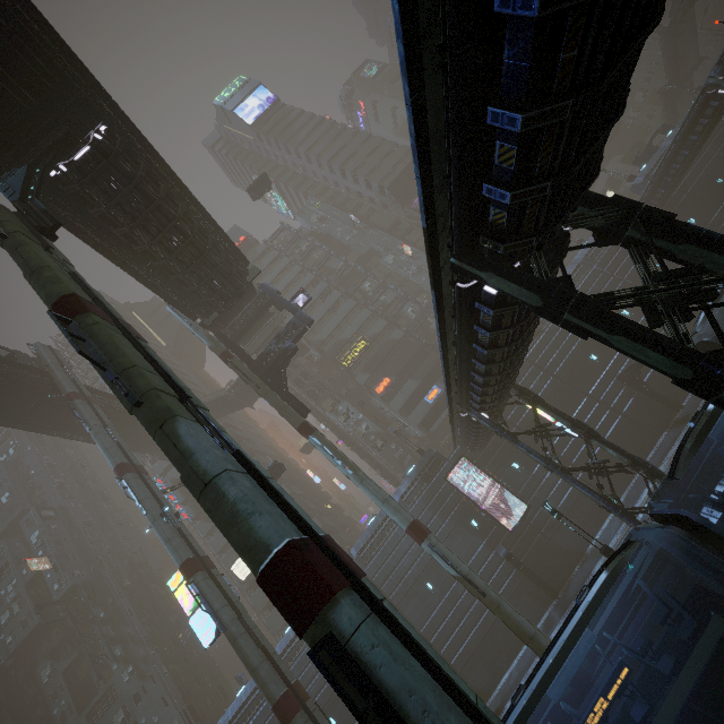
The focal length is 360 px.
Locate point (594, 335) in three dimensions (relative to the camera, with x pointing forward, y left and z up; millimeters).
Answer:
(7762, -4984, 570)

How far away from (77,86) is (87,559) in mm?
62584

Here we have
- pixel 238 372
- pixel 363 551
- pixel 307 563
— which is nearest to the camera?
pixel 307 563

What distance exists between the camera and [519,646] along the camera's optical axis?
26578 mm

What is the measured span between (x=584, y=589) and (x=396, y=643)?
607 centimetres

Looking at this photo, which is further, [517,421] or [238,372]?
[517,421]

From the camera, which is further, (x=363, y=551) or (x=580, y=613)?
(x=363, y=551)

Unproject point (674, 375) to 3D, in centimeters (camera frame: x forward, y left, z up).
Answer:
(709, -612, -25)

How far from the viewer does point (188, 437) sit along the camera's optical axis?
7.12 metres

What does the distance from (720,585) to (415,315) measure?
46015 millimetres

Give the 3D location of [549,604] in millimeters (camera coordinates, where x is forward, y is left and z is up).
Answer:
(27234, -14085, -18256)

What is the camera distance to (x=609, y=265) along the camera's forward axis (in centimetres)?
3566

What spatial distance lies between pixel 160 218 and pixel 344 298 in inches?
1476

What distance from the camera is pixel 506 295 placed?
9.37 m

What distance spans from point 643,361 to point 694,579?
1409 centimetres

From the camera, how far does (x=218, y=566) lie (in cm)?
7288

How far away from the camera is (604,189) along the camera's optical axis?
64.9 m

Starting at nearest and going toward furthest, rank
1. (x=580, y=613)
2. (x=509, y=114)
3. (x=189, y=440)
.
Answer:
(x=509, y=114)
(x=189, y=440)
(x=580, y=613)

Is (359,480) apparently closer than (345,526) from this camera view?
Yes

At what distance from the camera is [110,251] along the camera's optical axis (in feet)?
64.5

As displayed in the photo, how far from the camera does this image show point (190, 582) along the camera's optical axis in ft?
68.9

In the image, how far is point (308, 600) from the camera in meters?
5.37

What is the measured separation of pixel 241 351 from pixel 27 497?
60555 mm
